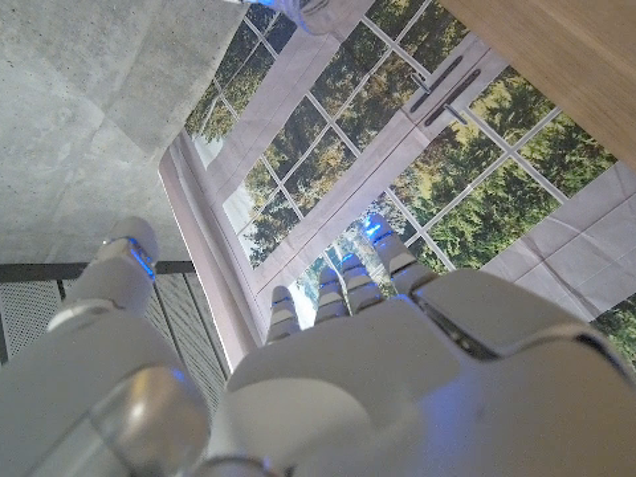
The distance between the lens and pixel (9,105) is 77.5 centimetres.
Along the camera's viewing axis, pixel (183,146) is 103.5 centimetres out.
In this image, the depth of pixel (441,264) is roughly 57.0 centimetres.
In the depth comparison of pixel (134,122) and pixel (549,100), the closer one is pixel (549,100).
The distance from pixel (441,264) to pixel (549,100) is 30.9 centimetres.
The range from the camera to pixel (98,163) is 102.9 centimetres.
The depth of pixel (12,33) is 68.3 centimetres.
